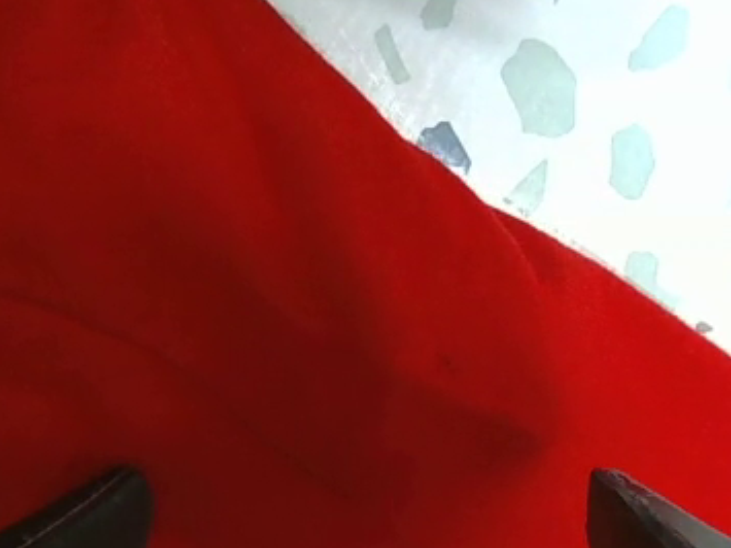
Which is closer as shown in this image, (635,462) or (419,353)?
(419,353)

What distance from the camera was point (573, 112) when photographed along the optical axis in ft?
0.539

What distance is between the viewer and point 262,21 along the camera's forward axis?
13.8 cm

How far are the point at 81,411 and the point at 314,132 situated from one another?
0.205 feet

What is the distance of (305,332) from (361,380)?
1.4cm

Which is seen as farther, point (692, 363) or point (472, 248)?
point (692, 363)

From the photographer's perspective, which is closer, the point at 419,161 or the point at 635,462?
the point at 419,161

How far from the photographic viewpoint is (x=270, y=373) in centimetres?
14.6

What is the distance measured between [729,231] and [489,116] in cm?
6.7

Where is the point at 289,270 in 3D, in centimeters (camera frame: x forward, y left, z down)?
(14.2, 1.3, 0.0)

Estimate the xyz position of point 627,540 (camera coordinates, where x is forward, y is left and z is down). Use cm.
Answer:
(11.9, -4.0, 4.1)

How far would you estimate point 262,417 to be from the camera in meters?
0.149

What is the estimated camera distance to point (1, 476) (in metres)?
0.136

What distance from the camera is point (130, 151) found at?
0.130 m

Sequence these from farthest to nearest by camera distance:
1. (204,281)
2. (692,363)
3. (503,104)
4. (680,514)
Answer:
(692,363) → (503,104) → (204,281) → (680,514)

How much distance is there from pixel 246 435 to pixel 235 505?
1.4cm

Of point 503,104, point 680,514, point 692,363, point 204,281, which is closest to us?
point 680,514

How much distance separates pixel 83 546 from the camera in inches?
4.64

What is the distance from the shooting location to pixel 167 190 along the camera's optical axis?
133 mm

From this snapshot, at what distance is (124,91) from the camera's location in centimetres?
13.0

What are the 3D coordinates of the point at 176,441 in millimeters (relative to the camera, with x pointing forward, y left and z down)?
(146, 34, 31)
